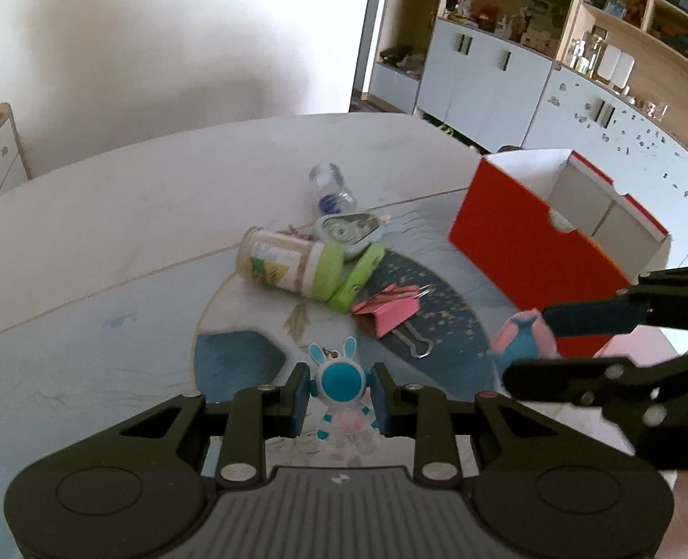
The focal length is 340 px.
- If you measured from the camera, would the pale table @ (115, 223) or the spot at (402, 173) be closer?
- The pale table @ (115, 223).
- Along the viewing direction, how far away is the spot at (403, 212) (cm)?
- 38.3cm.
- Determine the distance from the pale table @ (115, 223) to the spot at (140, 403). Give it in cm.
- 21.4cm.
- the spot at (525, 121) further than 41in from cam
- Yes.
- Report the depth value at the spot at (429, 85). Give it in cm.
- 218.1cm.
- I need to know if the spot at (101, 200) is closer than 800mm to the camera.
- Yes.
